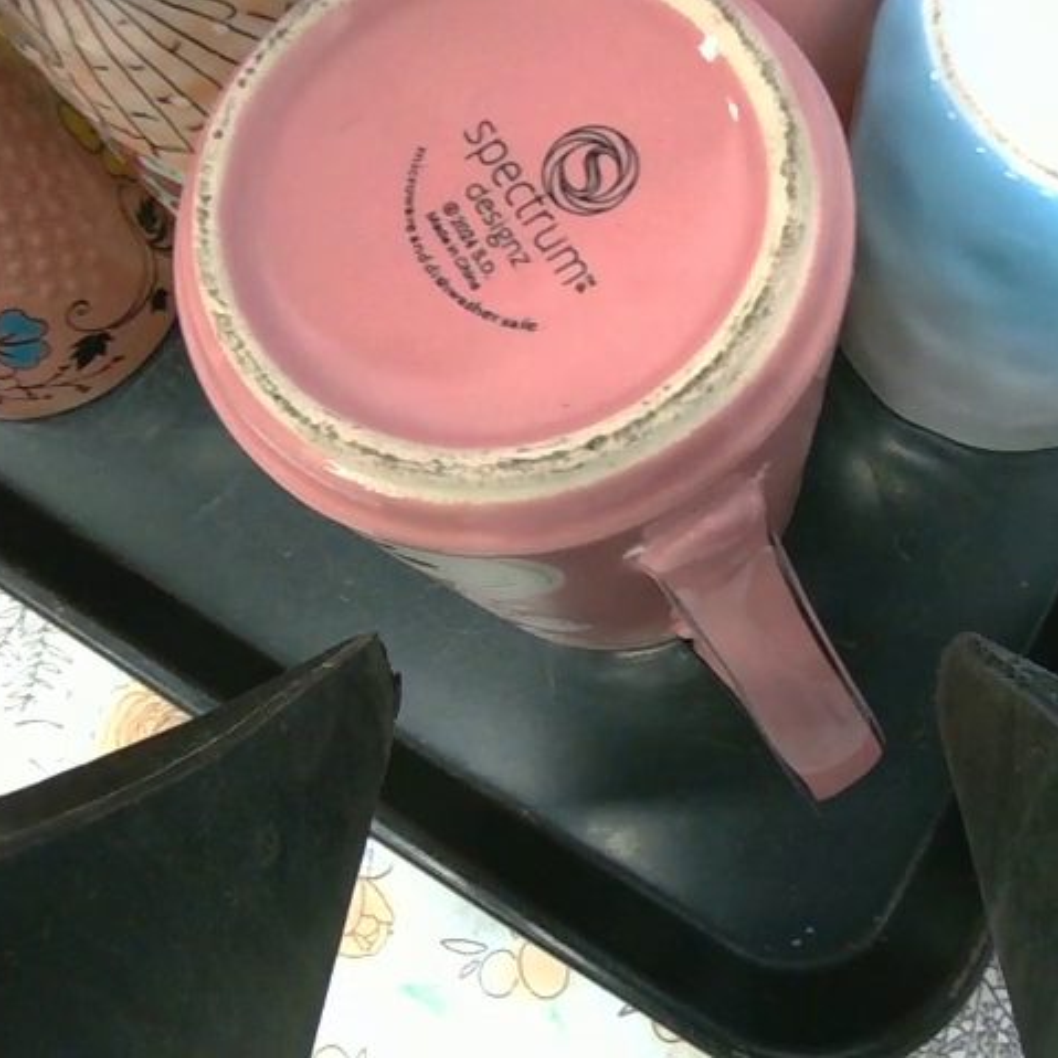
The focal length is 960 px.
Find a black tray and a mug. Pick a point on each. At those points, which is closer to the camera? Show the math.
Black tray: pixel (771, 915), depth: about 20.3 cm
Mug: pixel (517, 252), depth: about 11.3 cm
Compare the depths: 11.3 < 20.3
Closer to the camera: mug
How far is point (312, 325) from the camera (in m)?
0.112
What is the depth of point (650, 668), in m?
0.216
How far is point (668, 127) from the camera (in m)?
0.115
